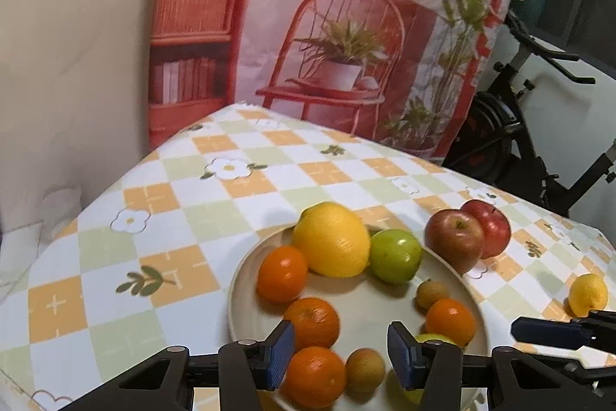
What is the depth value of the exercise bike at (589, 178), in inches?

38.5 in

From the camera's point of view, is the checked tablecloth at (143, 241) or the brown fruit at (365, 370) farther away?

the checked tablecloth

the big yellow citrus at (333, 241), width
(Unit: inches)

2.5 in

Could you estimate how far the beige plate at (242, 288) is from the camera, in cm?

21.9 cm

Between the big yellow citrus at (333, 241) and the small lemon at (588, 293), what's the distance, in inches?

12.2 in

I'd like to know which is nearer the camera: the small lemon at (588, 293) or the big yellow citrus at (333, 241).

the big yellow citrus

